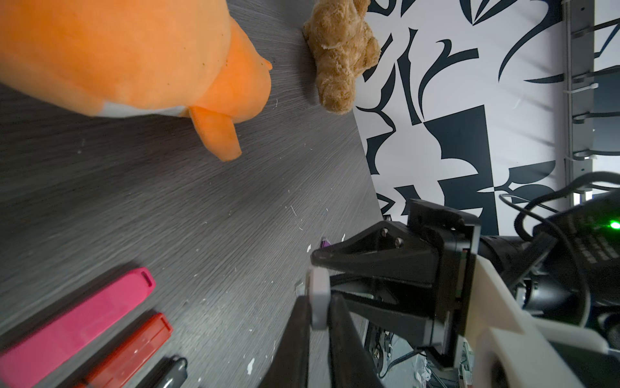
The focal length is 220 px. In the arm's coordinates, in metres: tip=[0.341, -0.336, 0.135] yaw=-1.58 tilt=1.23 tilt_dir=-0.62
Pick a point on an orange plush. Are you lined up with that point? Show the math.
Orange plush: at (110, 58)
Where the gripper would land, going straight down: (174, 301)
Gap right in the image: about -0.085 m
Gap up in the image: about 0.080 m
Image right, in the arm's axes = (cos(yaw), sin(yaw)) = (cos(-1.58), sin(-1.58)) = (-0.009, -1.000)
Image up, in the arm's axes = (-sin(yaw), cos(yaw)) = (1.000, -0.009)
Move = gap right * image right + gap up * image up = -0.085 * (-0.009, -1.000) + 0.080 * (1.000, -0.009) = (0.081, 0.084) m
New position = tip + move = (0.341, -0.336) + (0.081, 0.084) = (0.422, -0.252) m
Length of the move = sqrt(0.081^2 + 0.084^2) = 0.117 m
Lined up (within 0.02 m)? 0.117 >= 0.02, so no
